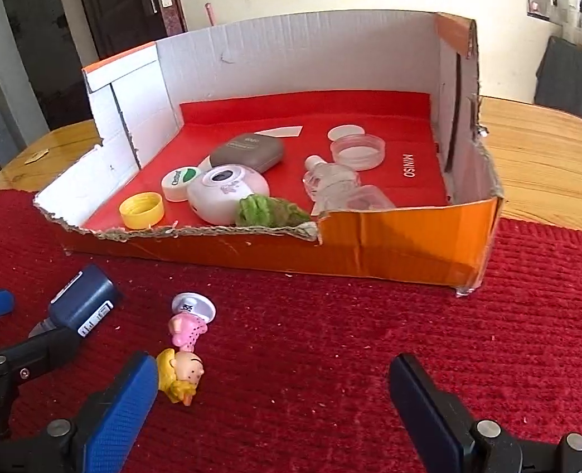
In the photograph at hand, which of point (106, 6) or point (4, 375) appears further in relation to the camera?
point (106, 6)

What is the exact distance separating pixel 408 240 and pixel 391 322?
1.60 inches

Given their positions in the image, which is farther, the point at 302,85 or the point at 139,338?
the point at 302,85

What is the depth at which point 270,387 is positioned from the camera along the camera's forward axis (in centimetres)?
13.0

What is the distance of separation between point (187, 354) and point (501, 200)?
140 mm

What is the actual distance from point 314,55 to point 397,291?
0.232 metres

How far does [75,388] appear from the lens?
13.4cm

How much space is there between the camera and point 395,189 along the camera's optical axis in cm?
21.3

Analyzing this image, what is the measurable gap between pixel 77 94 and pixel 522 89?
8.748 ft

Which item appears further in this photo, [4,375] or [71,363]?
[71,363]

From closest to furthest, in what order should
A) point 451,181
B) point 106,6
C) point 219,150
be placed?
1. point 451,181
2. point 219,150
3. point 106,6

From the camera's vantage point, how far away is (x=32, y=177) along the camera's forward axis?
0.385 m

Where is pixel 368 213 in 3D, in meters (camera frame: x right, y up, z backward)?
(0.027, 0.008, -0.118)

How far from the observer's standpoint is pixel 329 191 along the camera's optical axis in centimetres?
22.3

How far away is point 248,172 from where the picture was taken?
20.7 centimetres

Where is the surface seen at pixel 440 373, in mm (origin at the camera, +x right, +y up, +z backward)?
(62, -54, -123)

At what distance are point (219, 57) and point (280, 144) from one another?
0.134 metres

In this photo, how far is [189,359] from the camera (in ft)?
0.416

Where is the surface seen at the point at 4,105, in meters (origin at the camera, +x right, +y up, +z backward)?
(-2.053, 1.025, -1.719)

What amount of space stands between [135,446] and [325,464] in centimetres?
7.8

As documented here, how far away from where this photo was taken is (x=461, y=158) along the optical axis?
19.4 centimetres

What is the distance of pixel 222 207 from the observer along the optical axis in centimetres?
19.1

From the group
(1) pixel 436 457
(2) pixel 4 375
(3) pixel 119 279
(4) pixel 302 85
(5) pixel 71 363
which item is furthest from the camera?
(4) pixel 302 85
